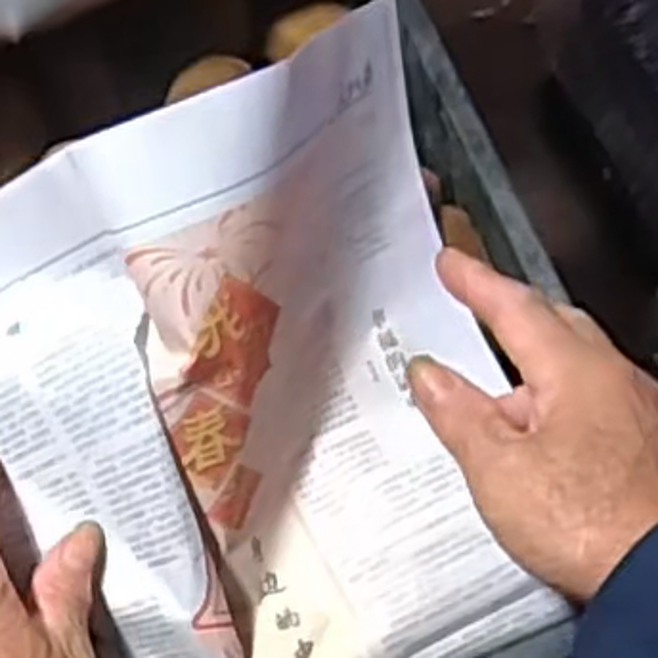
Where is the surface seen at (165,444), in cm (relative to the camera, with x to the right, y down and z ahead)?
(-6.3, 4.4, 46.1)

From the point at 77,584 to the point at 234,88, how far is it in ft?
0.647

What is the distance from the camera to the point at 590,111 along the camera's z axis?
157.5 centimetres

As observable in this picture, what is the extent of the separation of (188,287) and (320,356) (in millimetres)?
97

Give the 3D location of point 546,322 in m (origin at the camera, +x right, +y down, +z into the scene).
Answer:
(0.079, -0.002, 0.456)

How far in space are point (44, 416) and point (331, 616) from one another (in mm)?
148

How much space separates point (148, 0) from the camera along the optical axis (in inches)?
24.55

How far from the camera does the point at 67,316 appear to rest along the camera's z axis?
476mm

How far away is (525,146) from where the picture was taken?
71.85 inches

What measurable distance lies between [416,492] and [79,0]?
260mm

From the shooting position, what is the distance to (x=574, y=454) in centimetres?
41.8

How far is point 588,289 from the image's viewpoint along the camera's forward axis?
1.844 metres

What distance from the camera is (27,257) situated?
0.470 m

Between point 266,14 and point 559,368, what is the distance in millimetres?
296

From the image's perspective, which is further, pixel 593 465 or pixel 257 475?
pixel 257 475

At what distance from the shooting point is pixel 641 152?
1.530 metres

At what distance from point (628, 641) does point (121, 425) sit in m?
0.201

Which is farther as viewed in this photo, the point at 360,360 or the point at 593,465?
the point at 360,360

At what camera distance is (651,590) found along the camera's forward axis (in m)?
0.401

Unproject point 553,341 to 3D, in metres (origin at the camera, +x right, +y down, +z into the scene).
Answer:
(0.080, 0.005, 0.446)
